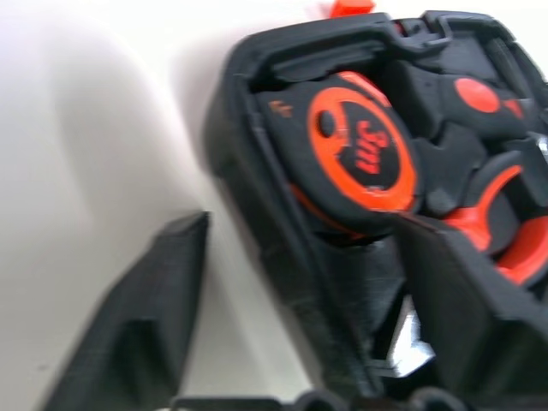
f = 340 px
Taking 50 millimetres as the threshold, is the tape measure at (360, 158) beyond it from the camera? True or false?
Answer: True
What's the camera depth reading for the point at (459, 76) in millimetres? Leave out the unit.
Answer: 149
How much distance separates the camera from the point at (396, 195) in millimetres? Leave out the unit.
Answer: 110
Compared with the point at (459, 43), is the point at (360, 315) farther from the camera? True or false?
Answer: False
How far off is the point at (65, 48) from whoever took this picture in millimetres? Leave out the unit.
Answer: 101
